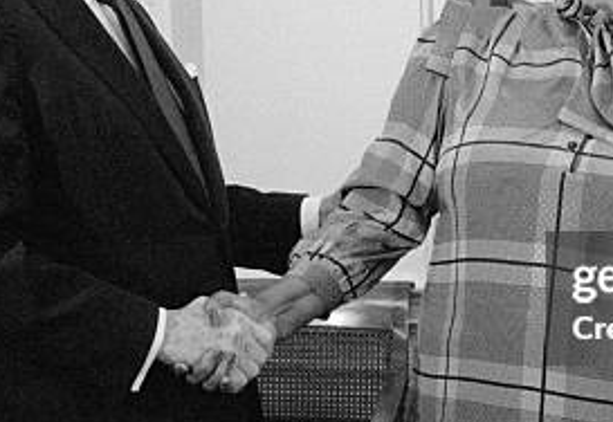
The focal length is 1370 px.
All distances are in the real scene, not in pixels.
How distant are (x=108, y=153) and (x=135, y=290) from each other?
0.55 feet

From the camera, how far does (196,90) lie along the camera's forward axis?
1.81 meters

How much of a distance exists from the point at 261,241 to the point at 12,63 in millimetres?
636

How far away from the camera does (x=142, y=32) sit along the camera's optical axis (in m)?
1.77

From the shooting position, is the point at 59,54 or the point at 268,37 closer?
the point at 59,54

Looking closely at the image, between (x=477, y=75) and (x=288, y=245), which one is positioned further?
(x=288, y=245)

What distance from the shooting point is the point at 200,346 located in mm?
1595

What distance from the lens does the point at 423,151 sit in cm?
173

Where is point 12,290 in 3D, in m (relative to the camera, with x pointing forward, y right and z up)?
(1.49, -0.31, -0.08)

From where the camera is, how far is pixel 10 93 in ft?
4.94

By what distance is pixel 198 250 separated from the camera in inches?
66.2

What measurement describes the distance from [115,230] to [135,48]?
25cm

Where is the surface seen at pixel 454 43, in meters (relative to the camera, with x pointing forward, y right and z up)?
(1.74, 0.19, 0.21)

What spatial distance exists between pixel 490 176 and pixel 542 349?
0.21 m

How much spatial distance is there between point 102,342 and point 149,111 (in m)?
0.28

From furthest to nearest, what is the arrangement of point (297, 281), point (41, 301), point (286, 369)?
point (286, 369) → point (297, 281) → point (41, 301)

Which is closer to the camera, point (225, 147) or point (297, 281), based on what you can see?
point (297, 281)

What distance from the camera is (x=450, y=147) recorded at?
169 cm

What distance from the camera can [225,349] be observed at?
163 centimetres

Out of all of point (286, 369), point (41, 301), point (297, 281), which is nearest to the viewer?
point (41, 301)

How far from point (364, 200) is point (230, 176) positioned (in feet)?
4.82

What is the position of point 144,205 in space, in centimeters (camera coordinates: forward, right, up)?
(161, -19, 1)

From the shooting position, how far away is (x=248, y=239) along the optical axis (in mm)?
2076
